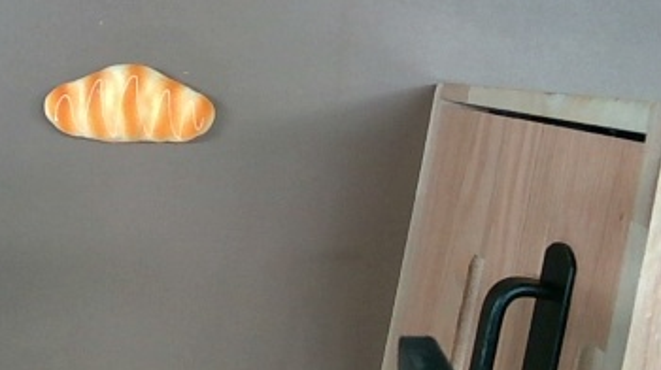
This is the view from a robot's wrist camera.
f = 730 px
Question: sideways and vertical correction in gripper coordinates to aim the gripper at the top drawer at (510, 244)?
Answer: To line the gripper up with the top drawer at (510, 244) in its own frame, it should move 0.174 m right and 0.083 m down.

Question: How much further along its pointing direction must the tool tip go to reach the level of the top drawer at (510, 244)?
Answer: Something like 0.247 m.

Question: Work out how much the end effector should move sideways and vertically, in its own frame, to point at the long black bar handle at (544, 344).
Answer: It's 0.165 m right and 0.106 m down in the gripper's frame.

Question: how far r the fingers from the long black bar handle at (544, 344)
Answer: Approximately 0.264 m.

